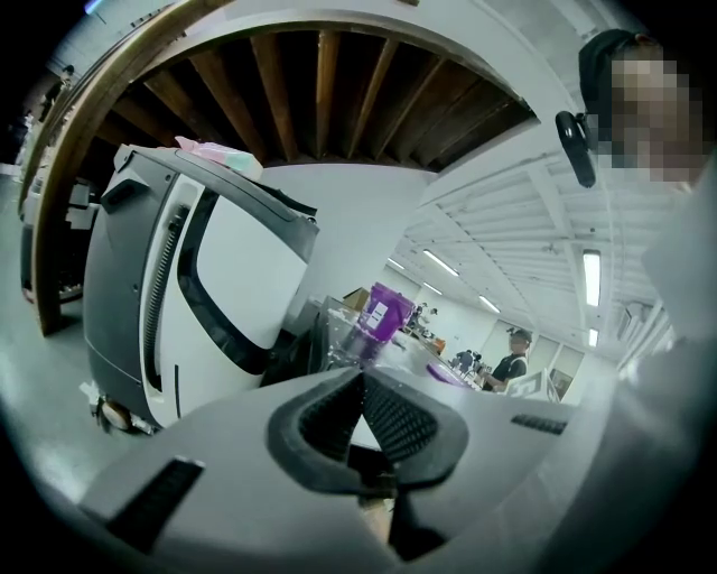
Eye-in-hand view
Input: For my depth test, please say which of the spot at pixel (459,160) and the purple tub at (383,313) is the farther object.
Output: spot at pixel (459,160)
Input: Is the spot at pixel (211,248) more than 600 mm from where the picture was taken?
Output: No.
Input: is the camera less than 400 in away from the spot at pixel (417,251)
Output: Yes.
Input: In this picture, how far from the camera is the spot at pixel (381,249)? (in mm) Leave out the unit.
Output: 1768
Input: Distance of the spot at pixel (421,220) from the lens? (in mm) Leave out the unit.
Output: 3103
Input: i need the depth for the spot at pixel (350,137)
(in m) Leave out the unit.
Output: 1.08
